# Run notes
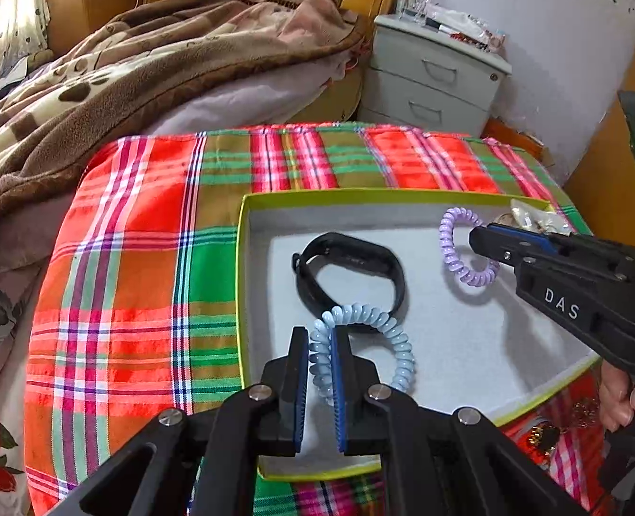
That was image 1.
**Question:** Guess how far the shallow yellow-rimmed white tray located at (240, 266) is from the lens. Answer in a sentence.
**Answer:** I'd estimate 14.1 cm.

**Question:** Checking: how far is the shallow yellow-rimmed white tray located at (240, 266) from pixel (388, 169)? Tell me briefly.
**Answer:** ~16.3 cm

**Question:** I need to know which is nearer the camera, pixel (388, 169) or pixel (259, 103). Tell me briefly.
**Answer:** Should be pixel (388, 169).

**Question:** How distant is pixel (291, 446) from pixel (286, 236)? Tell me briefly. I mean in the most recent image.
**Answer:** 14.0 cm

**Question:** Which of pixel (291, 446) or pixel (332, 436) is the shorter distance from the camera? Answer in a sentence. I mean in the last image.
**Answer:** Pixel (291, 446) is in front.

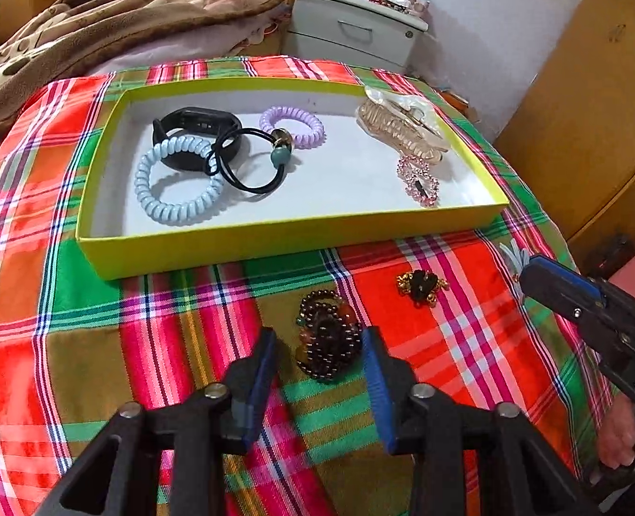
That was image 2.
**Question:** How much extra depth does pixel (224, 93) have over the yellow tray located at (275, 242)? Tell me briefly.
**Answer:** About 6.0 cm further away.

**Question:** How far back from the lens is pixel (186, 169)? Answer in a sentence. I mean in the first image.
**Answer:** Pixel (186, 169) sits about 21.2 cm away.

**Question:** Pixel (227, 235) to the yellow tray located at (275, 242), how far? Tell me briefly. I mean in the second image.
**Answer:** Approximately 2.5 cm.

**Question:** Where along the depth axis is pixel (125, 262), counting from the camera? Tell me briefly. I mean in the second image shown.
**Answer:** 11.1 cm.

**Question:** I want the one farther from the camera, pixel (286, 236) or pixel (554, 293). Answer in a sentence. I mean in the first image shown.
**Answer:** Pixel (286, 236) is further away.

